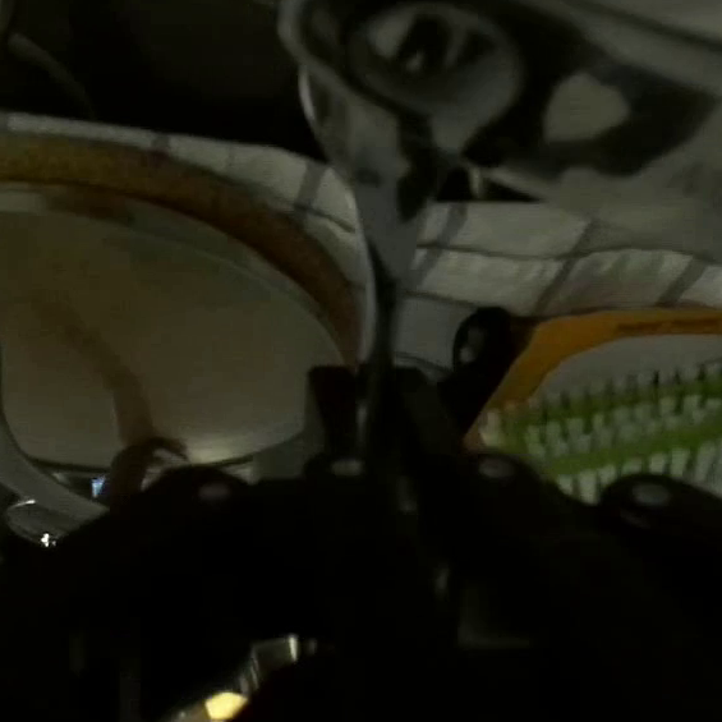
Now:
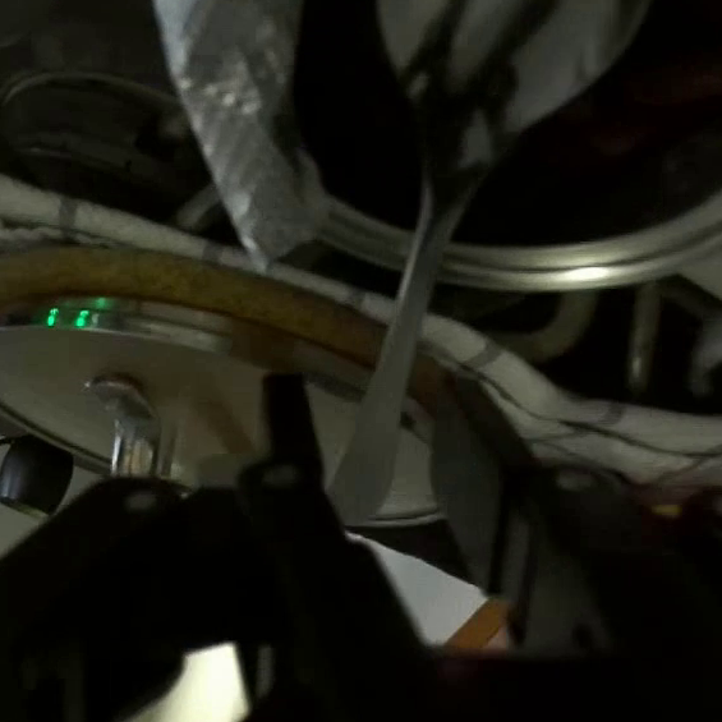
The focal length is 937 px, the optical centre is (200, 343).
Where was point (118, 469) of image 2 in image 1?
out of view
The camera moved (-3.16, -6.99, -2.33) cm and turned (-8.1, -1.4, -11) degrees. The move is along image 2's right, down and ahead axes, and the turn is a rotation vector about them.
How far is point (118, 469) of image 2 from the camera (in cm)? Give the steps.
In image 1: out of view, so can't triangulate
Estimated depth ≈ 28.0 cm
